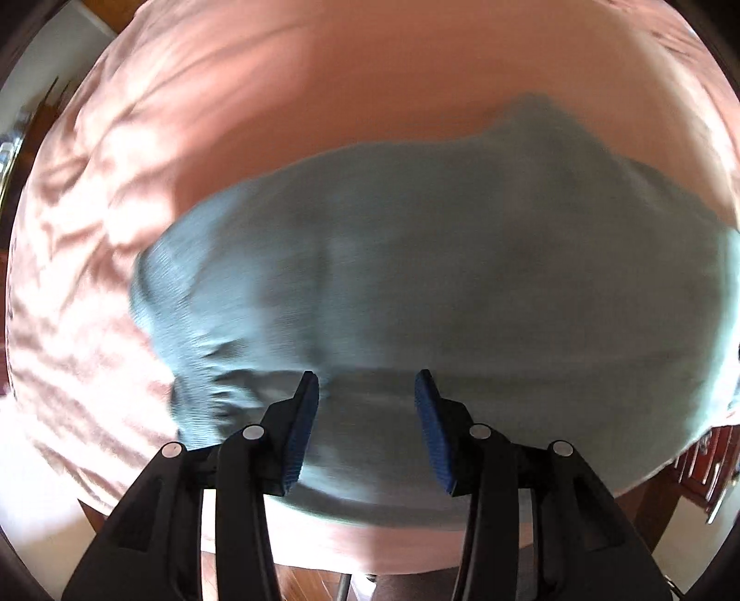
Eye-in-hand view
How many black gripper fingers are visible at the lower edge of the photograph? Two black gripper fingers are visible.
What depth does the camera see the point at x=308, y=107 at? ~17.9 centimetres
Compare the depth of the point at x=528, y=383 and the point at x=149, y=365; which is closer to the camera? the point at x=528, y=383
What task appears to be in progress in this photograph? The gripper appears to be positioned to handle or fold a grey-blue piece of fabric lying on a pink cover.
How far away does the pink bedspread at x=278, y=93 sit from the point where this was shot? ~18.1 centimetres
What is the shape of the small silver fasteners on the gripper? Round
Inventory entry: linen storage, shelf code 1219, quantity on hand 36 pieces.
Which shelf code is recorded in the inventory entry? 1219
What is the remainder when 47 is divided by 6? The remainder is 5.
